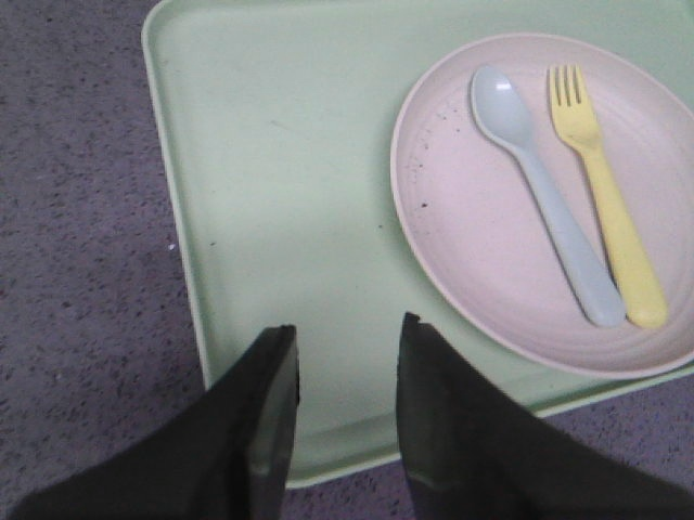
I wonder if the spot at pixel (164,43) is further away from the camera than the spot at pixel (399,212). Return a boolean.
True
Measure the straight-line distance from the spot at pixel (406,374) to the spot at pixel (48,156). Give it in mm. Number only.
229
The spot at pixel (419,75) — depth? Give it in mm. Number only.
318
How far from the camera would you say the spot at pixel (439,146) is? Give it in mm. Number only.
299
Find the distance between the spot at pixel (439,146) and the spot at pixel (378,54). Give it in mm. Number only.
69
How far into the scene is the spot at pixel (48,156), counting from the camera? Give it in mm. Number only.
262
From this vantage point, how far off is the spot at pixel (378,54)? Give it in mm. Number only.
318
